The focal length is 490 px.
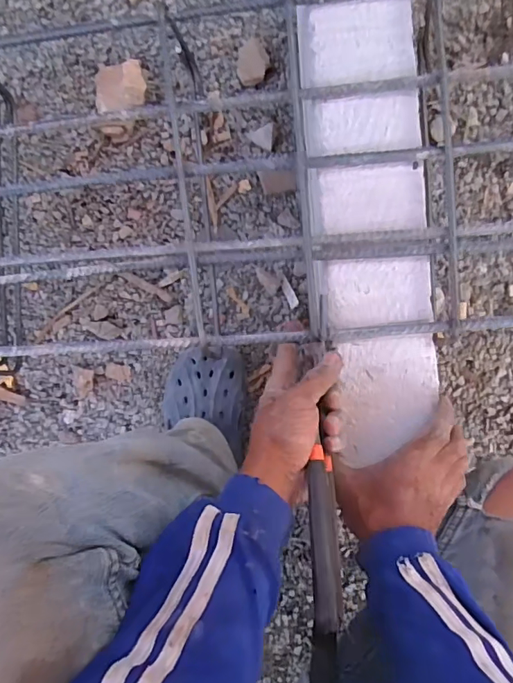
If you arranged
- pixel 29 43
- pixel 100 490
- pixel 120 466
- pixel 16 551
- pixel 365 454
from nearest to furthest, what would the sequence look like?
pixel 16 551
pixel 100 490
pixel 120 466
pixel 365 454
pixel 29 43

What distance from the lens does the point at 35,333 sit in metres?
0.710

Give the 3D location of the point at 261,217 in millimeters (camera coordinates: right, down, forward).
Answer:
(7, -172, 686)

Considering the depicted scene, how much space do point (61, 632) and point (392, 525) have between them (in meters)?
0.262

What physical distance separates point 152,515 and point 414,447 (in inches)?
8.83

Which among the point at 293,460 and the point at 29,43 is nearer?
the point at 293,460

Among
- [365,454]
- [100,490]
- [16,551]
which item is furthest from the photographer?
[365,454]

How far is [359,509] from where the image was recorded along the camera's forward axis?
42.5 centimetres

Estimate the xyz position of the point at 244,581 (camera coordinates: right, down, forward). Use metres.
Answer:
(-0.008, 0.156, 0.320)

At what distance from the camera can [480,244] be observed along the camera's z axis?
0.659 metres

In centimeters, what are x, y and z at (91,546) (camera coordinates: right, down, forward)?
(-9.5, 11.9, 28.5)

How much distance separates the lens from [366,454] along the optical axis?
45.8 centimetres

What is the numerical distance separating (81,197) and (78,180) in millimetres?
25

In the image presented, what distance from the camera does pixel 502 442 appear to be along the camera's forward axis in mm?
652

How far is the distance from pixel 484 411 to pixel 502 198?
0.931 ft

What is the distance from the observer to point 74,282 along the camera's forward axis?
0.711 metres

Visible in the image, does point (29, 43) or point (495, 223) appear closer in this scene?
point (495, 223)

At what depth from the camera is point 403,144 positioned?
0.467m

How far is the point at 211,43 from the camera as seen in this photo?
27.25 inches

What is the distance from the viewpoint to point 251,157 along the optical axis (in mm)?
684

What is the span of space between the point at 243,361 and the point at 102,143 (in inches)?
14.48

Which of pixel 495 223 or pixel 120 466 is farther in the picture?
pixel 495 223

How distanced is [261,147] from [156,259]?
0.213m
